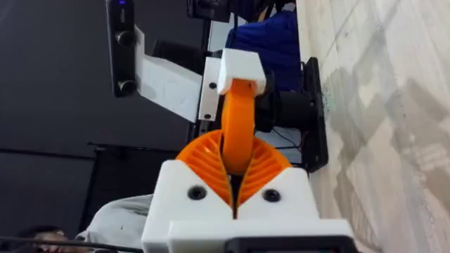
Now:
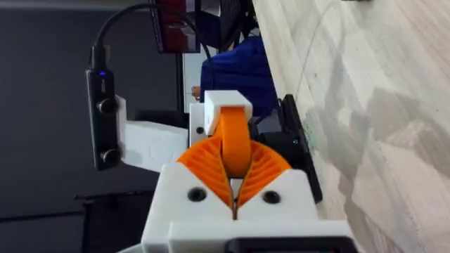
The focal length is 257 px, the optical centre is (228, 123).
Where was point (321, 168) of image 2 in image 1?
[332, 134]
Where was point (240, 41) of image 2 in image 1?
[272, 15]
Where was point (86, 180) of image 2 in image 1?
[100, 128]
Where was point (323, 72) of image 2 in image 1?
[355, 31]
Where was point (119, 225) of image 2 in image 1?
[125, 176]
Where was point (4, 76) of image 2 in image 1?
[36, 16]
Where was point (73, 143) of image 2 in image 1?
[92, 91]
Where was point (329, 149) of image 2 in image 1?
[345, 112]
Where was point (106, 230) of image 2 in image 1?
[112, 178]
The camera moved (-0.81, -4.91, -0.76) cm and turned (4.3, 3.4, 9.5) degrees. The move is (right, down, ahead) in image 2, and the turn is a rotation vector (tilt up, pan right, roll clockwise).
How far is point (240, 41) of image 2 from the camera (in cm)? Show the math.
Same point in image 1: (272, 15)
Lens distortion: small
With the camera's turn undone = (272, 15) rotated by (-4.3, -3.4, -9.5) degrees = (239, 33)
Shift in y = 33 − 41 = -8 px, too small to triangulate
Estimated depth ≈ 146.3 cm
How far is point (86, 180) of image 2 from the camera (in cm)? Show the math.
Same point in image 1: (100, 128)
Lens distortion: small
With the camera's turn undone = (100, 128) rotated by (-4.3, -3.4, -9.5) degrees = (84, 171)
Shift in y = 171 − 180 = -9 px, too small to triangulate
Estimated depth ≈ 144.6 cm
